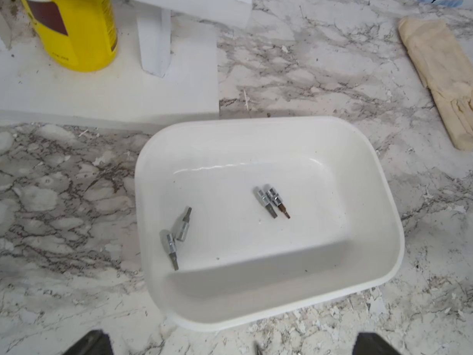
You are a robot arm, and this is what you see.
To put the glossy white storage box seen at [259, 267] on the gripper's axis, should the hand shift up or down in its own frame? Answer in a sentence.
In gripper coordinates, pointing straight at the glossy white storage box seen at [259, 267] requires the gripper to move down.

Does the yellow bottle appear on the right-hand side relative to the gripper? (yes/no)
No.

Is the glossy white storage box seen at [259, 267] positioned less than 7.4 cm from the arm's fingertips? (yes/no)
No.

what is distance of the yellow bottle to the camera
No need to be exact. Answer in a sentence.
From the lens, the yellow bottle is about 21 cm away.

